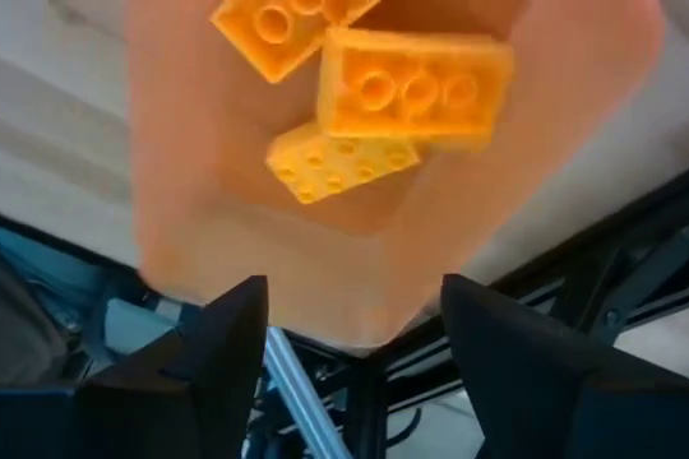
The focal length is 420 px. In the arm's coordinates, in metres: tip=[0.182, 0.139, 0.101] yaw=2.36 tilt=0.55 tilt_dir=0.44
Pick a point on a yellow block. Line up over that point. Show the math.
Yellow block: at (411, 84)
Going straight down, the gripper lands at: (395, 124)
Error right in the picture: about 0.004 m
Error up in the picture: about 0.013 m
Picture right, in the arm's axes = (cos(yaw), sin(yaw)) = (cos(2.36), sin(2.36)) = (-0.710, 0.704)
Picture up, in the arm's axes = (-sin(yaw), cos(yaw)) = (-0.704, -0.710)
Move = error right * picture right + error up * picture up = 0.004 * (-0.710, 0.704) + 0.013 * (-0.704, -0.710) = (-0.012, -0.006) m
New position = tip + move = (0.182, 0.139) + (-0.012, -0.006) = (0.170, 0.133) m
Distance to move = sqrt((-0.012)^2 + (-0.006)^2) = 0.013 m
Lined up already (within 0.02 m)? 0.013 < 0.02, so yes
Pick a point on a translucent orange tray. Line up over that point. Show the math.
Translucent orange tray: at (355, 253)
Going straight down, the gripper lands at: (395, 124)
Error right in the picture: about -0.010 m
Error up in the picture: about -0.095 m
Picture right, in the arm's axes = (cos(yaw), sin(yaw)) = (cos(2.36), sin(2.36)) = (-0.710, 0.704)
Picture up, in the arm's axes = (-sin(yaw), cos(yaw)) = (-0.704, -0.710)
Move = error right * picture right + error up * picture up = -0.010 * (-0.710, 0.704) + (-0.095) * (-0.704, -0.710) = (0.074, 0.060) m
New position = tip + move = (0.182, 0.139) + (0.074, 0.060) = (0.256, 0.199) m
Distance to move = sqrt(0.074^2 + 0.060^2) = 0.095 m
Lined up already (within 0.02 m)? 0.095 >= 0.02, so no
